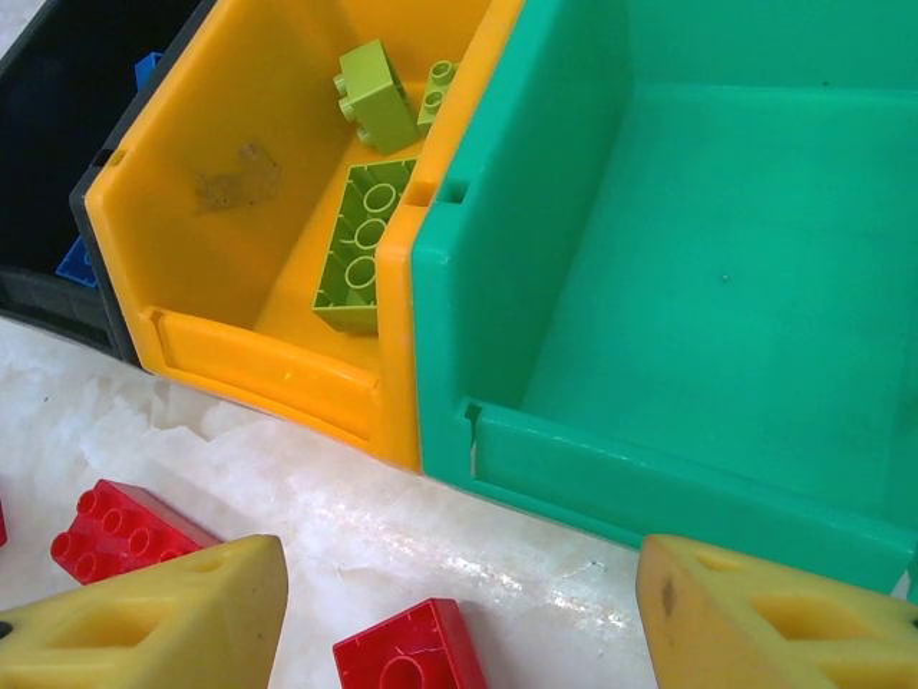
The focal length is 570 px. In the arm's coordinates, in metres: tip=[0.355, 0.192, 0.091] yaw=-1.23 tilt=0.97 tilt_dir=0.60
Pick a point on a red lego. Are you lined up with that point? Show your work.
Red lego: pixel (416, 655)
Where the gripper would land if lowered straight down: (558, 593)
Error right in the image ≈ -0.035 m
Error up in the image ≈ -0.015 m
Image right, in the arm's axes = (cos(yaw), sin(yaw)) = (cos(-1.23), sin(-1.23)) = (0.334, -0.942)
Image up, in the arm's axes = (-sin(yaw), cos(yaw)) = (0.942, 0.334)
Move = error right × image right + error up × image up = -0.035 × (0.334, -0.942) + (-0.015) × (0.942, 0.334) = (-0.026, 0.028) m
Target = tip + move = (0.355, 0.192) + (-0.026, 0.028) = (0.329, 0.220) m
Distance to move = √((-0.026)² + 0.028²) = 0.038 m
Lined up (within 0.02 m)? 0.038 ≥ 0.02, so no
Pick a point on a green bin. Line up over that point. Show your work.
Green bin: pixel (716, 273)
Where the gripper would land if lowered straight down: (558, 593)
Error right in the image ≈ 0.059 m
Error up in the image ≈ 0.092 m
Image right, in the arm's axes = (cos(yaw), sin(yaw)) = (cos(-1.23), sin(-1.23)) = (0.334, -0.942)
Image up, in the arm's axes = (-sin(yaw), cos(yaw)) = (0.942, 0.334)
Move = error right × image right + error up × image up = 0.059 × (0.334, -0.942) + 0.092 × (0.942, 0.334) = (0.106, -0.025) m
Target = tip + move = (0.355, 0.192) + (0.106, -0.025) = (0.461, 0.167) m
Distance to move = √(0.106² + (-0.025)²) = 0.109 m
Already lined up (within 0.02 m)? 0.109 ≥ 0.02, so no
